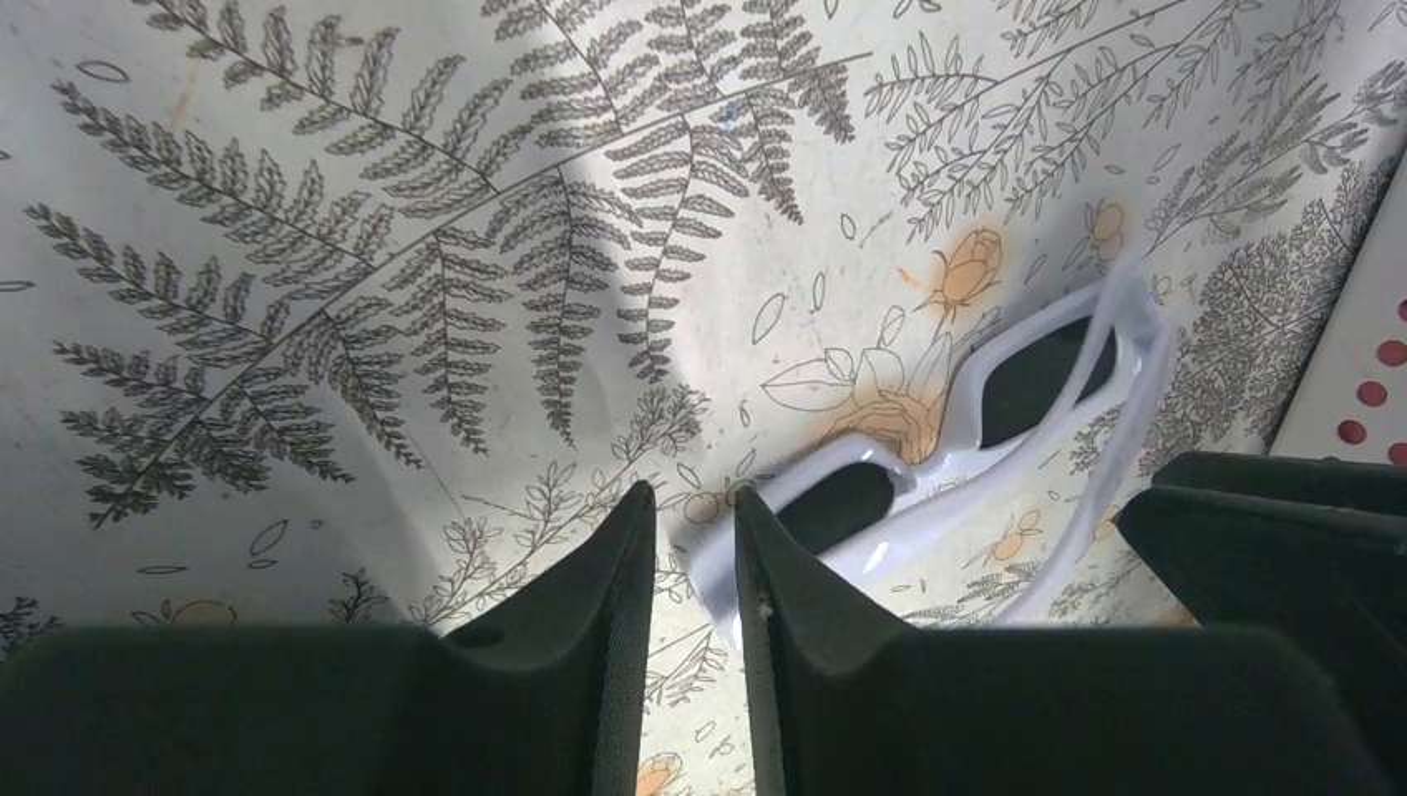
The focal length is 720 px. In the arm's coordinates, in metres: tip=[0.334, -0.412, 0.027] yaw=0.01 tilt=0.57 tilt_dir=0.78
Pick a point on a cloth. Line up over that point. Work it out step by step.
Cloth: at (462, 261)
Spot straight below the gripper: (665, 455)
Gap right in the picture ≈ -0.038 m
Gap up in the picture ≈ 0.049 m
Picture right, in the arm's axes = (cos(yaw), sin(yaw)) = (cos(0.01), sin(0.01)) = (1.000, 0.010)
Picture up, in the arm's axes = (-sin(yaw), cos(yaw)) = (-0.010, 1.000)
Move = gap right · picture right + gap up · picture up = -0.038 · (1.000, 0.010) + 0.049 · (-0.010, 1.000) = (-0.038, 0.049) m
Goal = tip + move = (0.334, -0.412) + (-0.038, 0.049) = (0.296, -0.363) m
Length of the move = √((-0.038)² + 0.049²) = 0.062 m
Lined up before moving (within 0.02 m)? 0.062 ≥ 0.02, so no
